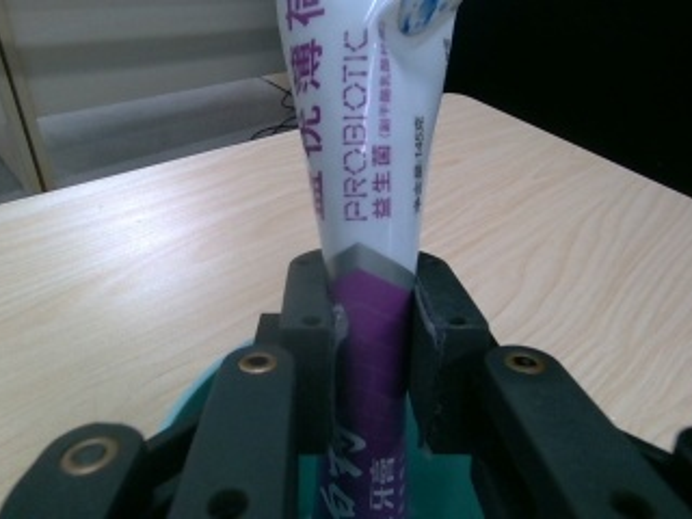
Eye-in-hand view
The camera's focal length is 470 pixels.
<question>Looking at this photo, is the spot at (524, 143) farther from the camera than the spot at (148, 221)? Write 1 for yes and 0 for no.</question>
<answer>1</answer>
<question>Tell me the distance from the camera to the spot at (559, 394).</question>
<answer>6.7 cm or so.</answer>
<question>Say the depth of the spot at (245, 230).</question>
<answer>Maybe 30.5 cm.</answer>
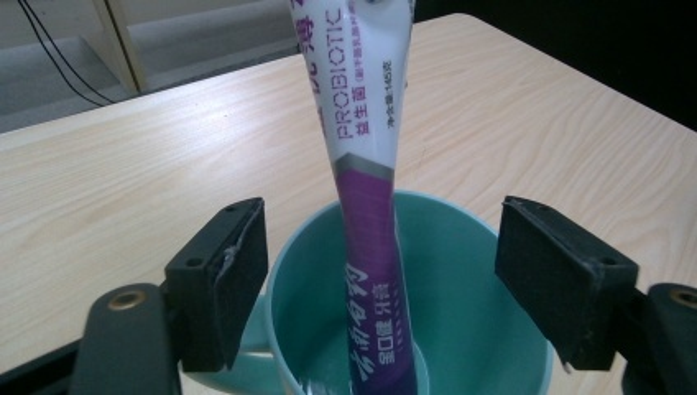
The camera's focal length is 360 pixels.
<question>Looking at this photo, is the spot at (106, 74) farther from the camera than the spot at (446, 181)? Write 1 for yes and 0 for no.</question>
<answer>1</answer>
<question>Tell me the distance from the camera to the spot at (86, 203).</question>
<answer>23.4 cm or so.</answer>
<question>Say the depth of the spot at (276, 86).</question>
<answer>Maybe 34.8 cm.</answer>
